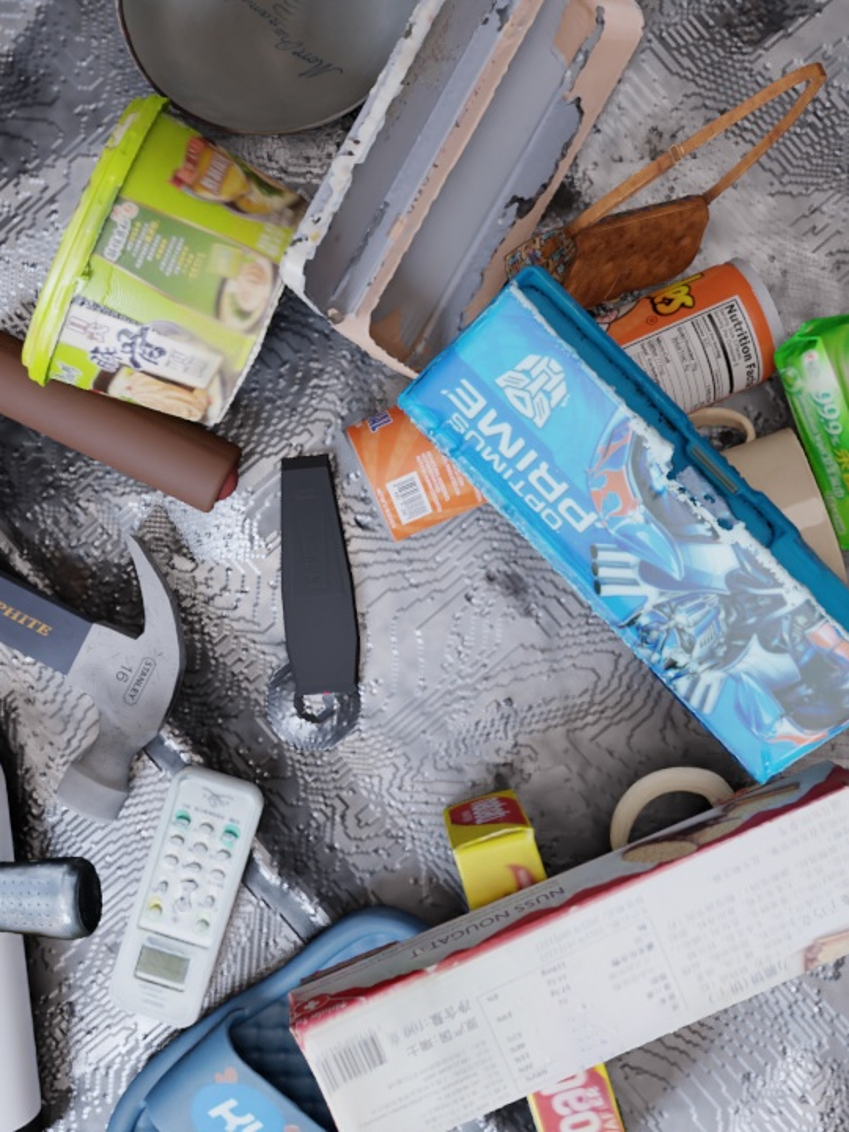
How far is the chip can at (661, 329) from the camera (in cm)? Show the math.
Opposite edges: (365, 482), (774, 303)
Physical span across the line of sight ≈ 22.1 cm
Span in the image = √((774 - 365)² + (482 - 303)²) = 446 px
Focal length ≈ 1440 px
Depth = focal length × physical span / span in the image = 1440 × 22.1 / 446 = 71.4 cm
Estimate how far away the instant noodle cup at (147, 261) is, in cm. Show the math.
Opposite edges: (160, 96), (41, 382)
Physical span across the line of sight ≈ 14.7 cm
Span in the image = √((160 - 41)² + (382 - 96)²) = 310 px
Depth = focal length × physical span / span in the image = 1440 × 14.7 / 310 = 68.3 cm
